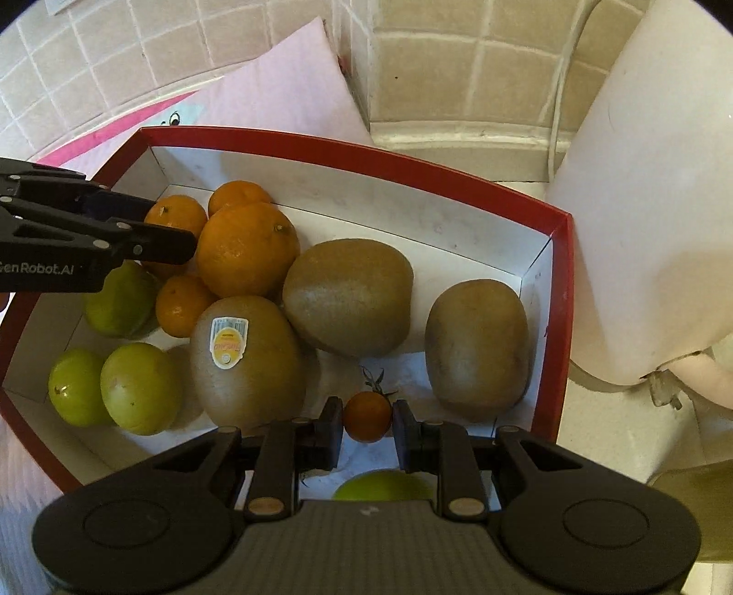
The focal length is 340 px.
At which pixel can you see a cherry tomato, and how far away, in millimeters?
[368,417], 141 millimeters

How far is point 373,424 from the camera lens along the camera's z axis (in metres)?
0.141

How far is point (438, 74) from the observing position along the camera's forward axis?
0.195 meters

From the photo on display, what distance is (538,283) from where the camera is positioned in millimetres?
179

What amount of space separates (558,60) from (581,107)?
0.197 feet

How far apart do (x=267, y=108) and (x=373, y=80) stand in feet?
0.359

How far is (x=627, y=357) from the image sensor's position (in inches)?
6.45

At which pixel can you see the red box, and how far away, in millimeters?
[561, 293], 143 millimeters

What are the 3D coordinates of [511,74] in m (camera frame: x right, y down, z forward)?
(0.110, -0.192, 0.194)

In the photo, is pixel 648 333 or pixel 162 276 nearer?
pixel 648 333

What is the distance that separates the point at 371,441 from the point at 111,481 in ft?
0.355

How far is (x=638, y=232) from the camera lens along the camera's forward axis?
0.121 m

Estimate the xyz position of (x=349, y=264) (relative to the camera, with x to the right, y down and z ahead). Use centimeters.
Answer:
(-0.9, -2.8, 15.8)

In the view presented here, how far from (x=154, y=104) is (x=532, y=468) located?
0.478 m

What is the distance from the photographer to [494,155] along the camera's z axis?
0.852ft

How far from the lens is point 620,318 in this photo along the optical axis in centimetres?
15.3

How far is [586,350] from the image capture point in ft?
0.604

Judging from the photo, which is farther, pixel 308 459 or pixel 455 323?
pixel 455 323

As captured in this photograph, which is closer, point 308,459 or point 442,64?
point 308,459

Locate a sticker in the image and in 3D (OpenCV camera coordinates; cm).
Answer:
[228, 343], at (-6.0, 0.8, 13.8)
